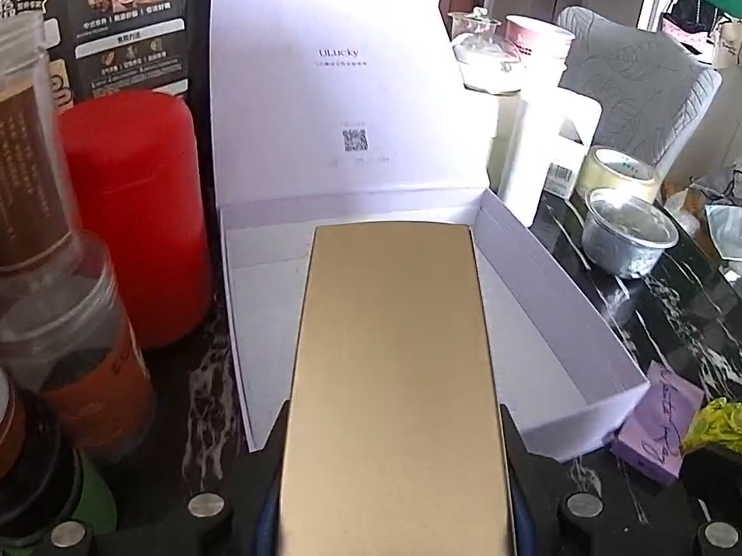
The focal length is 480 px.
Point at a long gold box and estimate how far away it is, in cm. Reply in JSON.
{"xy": [397, 402], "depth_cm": 9.6}
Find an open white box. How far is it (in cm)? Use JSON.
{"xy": [556, 301], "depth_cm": 32.4}
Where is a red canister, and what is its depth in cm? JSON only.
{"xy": [132, 208], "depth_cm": 22.3}
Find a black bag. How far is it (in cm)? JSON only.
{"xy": [105, 5], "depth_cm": 24.4}
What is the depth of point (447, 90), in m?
0.396
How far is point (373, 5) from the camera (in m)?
0.395
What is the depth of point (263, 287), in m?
0.348
